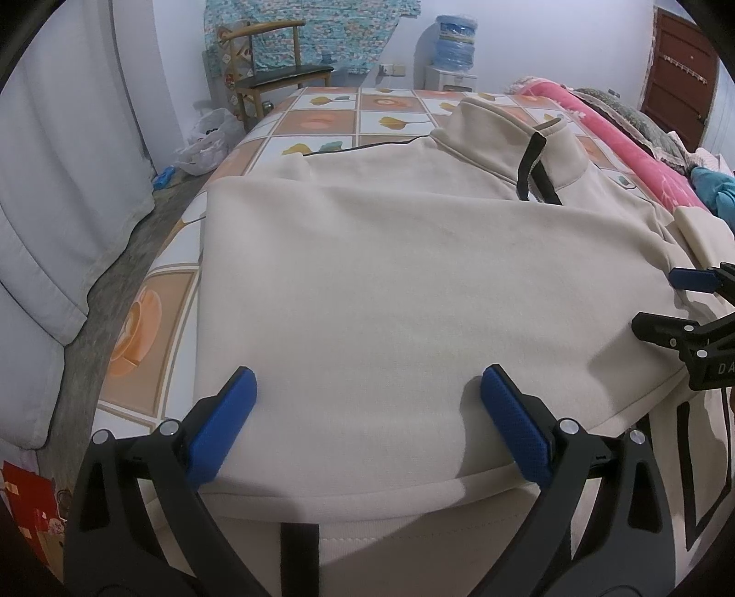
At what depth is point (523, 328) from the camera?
0.136m

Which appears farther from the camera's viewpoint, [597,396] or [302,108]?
[302,108]

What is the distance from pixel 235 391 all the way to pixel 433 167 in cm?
22.0

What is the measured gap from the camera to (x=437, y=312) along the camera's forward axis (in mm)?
142

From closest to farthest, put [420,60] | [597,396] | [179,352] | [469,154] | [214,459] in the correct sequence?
[214,459], [597,396], [179,352], [469,154], [420,60]

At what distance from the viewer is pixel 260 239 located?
154 millimetres

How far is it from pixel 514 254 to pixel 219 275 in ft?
0.597

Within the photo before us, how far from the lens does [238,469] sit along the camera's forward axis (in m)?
0.093

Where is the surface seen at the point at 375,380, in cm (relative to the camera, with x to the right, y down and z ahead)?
(0.2, 3.9, 12.1)

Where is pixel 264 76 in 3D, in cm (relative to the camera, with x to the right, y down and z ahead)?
(-57.2, -118.2, 111.2)

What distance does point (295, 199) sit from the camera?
0.563 feet

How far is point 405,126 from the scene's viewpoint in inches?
12.52

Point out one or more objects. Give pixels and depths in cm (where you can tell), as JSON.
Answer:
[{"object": "wooden chair", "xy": [276, 69]}, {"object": "tiled orange flower sheet", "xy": [322, 124], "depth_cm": 31.5}, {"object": "cream zip-neck sweatshirt", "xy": [391, 276], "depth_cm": 15.6}, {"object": "white plastic bag", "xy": [207, 143], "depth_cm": 121.7}, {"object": "water dispenser", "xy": [453, 55]}]

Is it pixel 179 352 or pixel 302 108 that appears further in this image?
pixel 302 108

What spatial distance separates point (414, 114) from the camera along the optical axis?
352 mm

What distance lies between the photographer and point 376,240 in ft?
0.565

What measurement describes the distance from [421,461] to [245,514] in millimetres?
77

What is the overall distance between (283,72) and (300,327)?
1.602m
